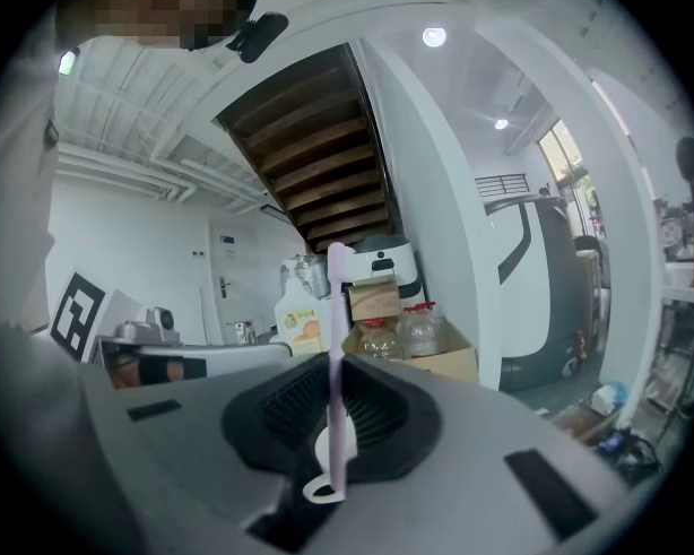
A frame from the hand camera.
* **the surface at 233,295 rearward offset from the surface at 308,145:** 1.06 meters
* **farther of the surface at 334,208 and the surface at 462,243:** the surface at 334,208
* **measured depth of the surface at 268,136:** 1.18 meters
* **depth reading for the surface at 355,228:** 2.32 meters
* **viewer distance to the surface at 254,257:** 2.92 meters
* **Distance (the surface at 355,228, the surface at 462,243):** 1.90 meters
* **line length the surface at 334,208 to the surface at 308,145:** 0.79 meters
